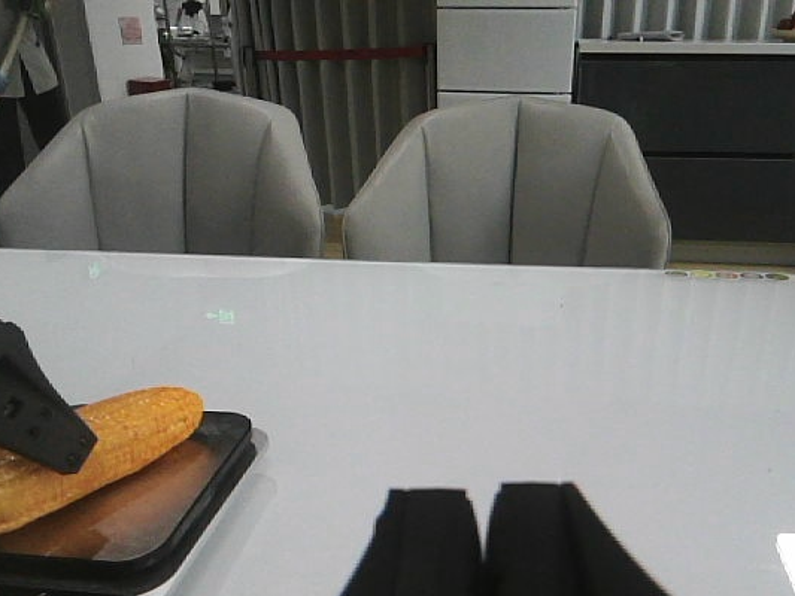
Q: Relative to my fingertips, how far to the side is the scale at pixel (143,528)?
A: left: 162 mm
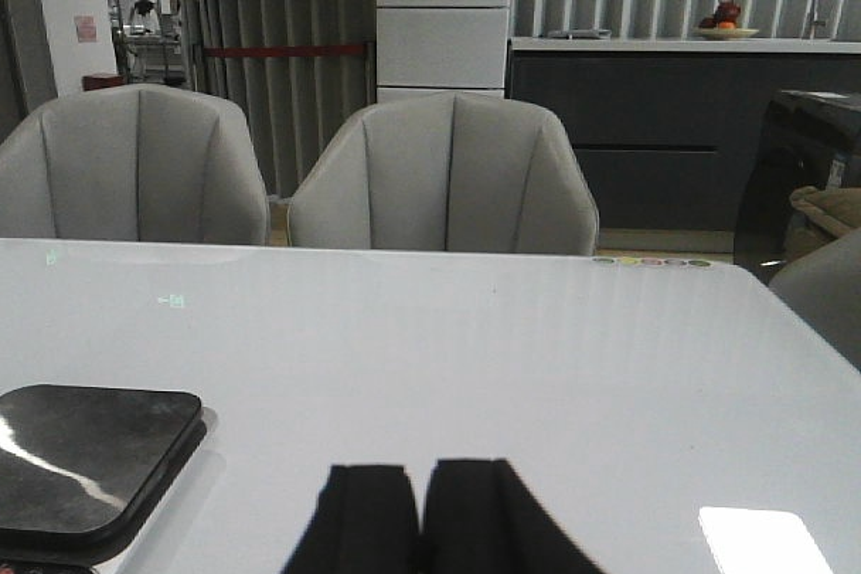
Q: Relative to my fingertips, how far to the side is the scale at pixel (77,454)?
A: left: 191 mm
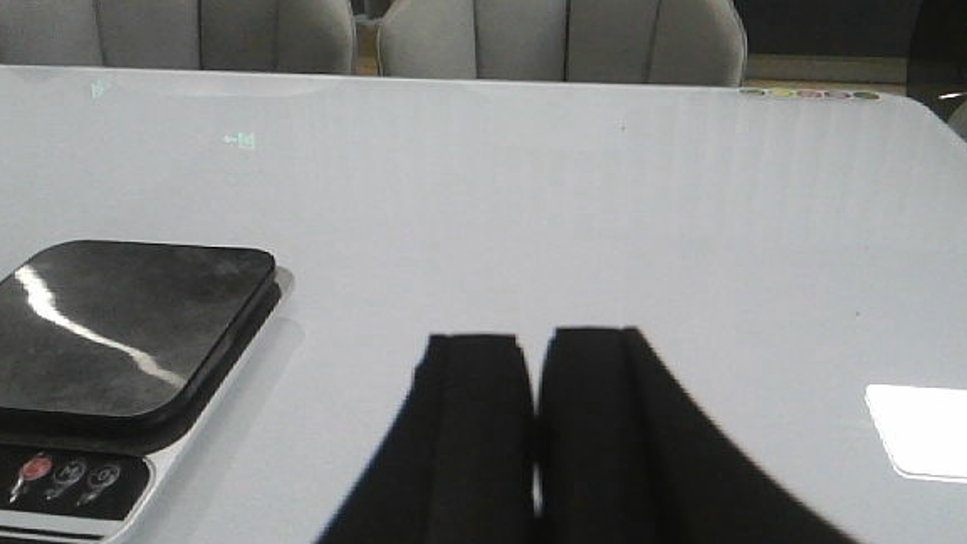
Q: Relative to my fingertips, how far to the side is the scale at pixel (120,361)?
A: left: 182 mm
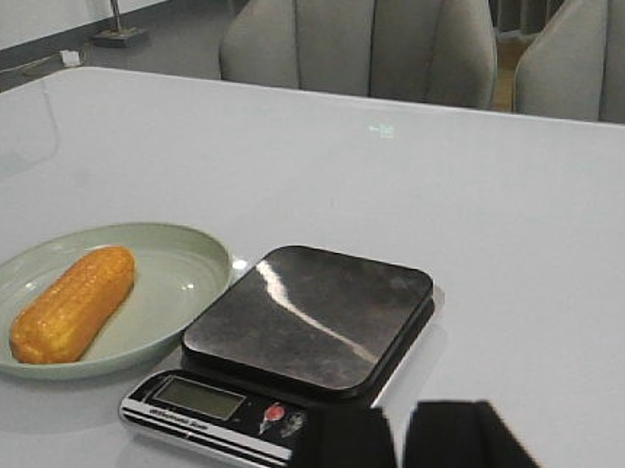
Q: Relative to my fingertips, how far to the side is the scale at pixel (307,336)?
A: left: 54 mm
